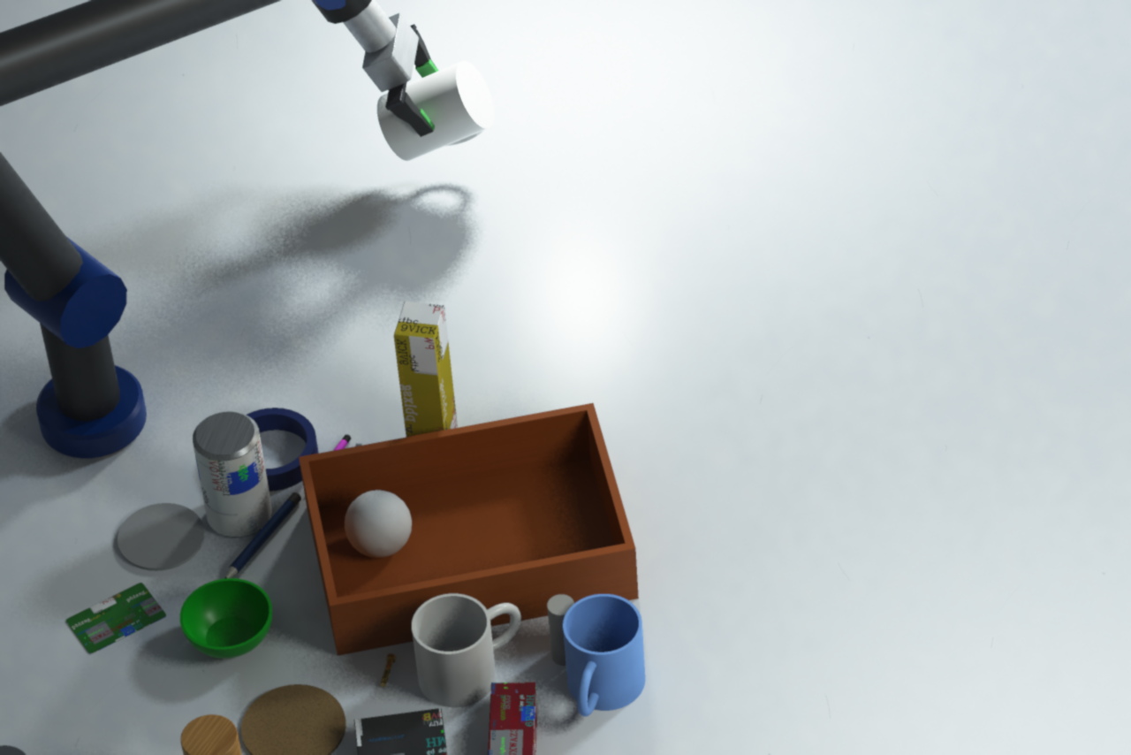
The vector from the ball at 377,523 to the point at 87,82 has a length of 0.83 metres.
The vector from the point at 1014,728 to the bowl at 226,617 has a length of 0.78 metres.
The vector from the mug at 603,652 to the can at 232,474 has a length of 0.43 metres.
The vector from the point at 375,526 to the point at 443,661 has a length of 0.20 metres.
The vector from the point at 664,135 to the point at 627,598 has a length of 0.68 metres.
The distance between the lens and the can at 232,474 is 3.56 metres.
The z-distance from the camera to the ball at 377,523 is 3.55 metres.
